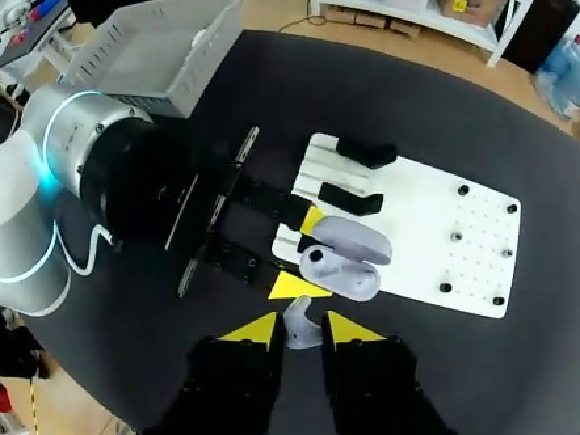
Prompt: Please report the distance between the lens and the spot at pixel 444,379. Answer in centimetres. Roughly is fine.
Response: 25cm.

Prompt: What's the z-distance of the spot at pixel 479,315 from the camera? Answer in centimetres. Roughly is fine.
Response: 26cm.

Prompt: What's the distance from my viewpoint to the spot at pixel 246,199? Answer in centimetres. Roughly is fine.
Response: 18cm.

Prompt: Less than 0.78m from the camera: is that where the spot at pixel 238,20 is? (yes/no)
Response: Yes.

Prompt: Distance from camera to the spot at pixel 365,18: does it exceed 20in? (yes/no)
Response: Yes.

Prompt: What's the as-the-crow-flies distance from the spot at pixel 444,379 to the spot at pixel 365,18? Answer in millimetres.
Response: 1734mm.

